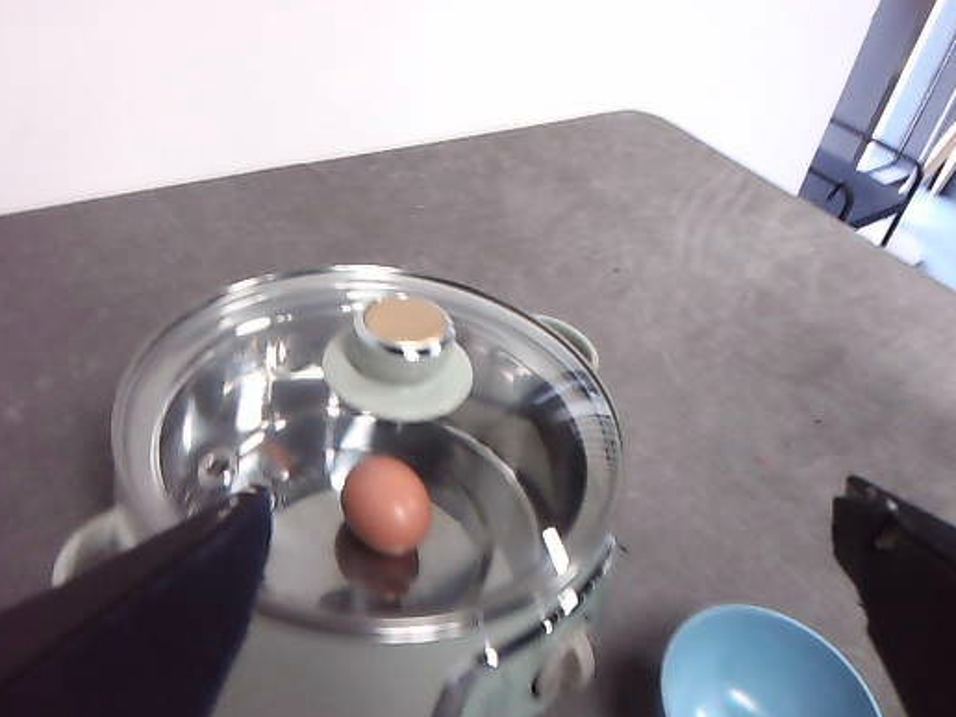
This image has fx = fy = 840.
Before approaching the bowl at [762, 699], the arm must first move 0.112 metres right and 0.276 metres down.
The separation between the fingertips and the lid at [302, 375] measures 0.378 metres.
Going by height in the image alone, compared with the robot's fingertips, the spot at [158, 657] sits lower.
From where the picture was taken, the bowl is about 0.463 metres away.
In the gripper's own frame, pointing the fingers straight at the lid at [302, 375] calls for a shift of 0.145 metres left and 0.116 metres down.
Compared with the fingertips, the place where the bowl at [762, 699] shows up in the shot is lower.
